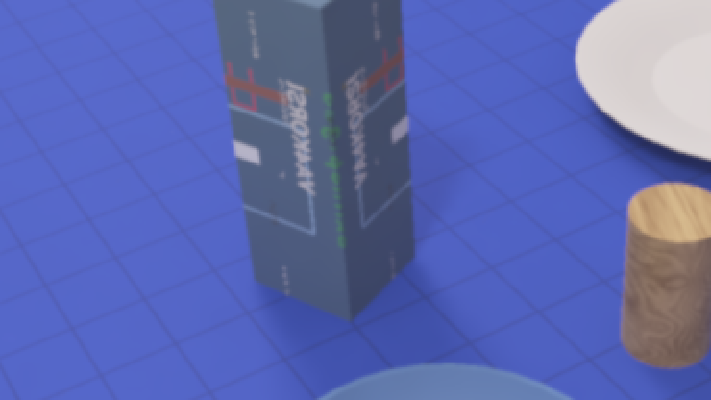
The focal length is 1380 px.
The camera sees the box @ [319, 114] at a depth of 689 mm.
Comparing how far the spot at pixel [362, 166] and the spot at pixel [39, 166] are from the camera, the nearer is the spot at pixel [362, 166].
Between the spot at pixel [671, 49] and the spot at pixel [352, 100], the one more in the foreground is the spot at pixel [352, 100].
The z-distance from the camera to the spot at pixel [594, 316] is 761 mm.
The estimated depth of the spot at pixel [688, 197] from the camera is 702 mm.
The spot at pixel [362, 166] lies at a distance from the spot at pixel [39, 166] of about 285 mm.
